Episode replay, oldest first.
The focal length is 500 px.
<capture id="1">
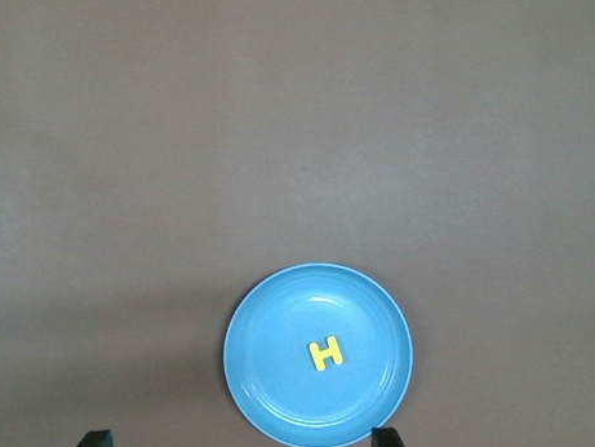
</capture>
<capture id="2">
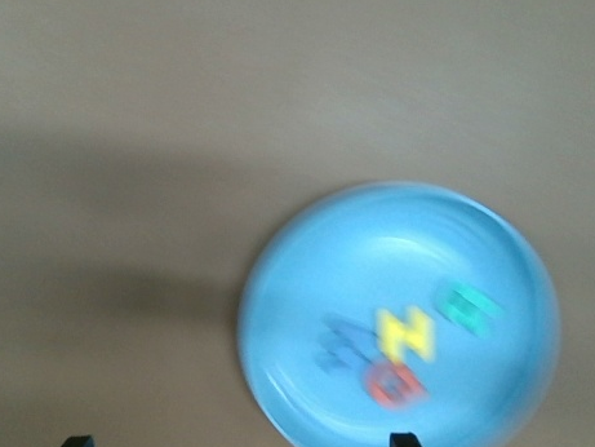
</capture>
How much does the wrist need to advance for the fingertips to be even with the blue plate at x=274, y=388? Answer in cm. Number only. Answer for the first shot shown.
36.5
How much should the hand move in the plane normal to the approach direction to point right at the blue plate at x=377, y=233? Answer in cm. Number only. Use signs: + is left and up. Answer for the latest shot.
[-7.8, 5.8]
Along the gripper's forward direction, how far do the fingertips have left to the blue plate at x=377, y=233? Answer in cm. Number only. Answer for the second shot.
16.6
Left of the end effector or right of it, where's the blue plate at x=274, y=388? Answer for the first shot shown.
right
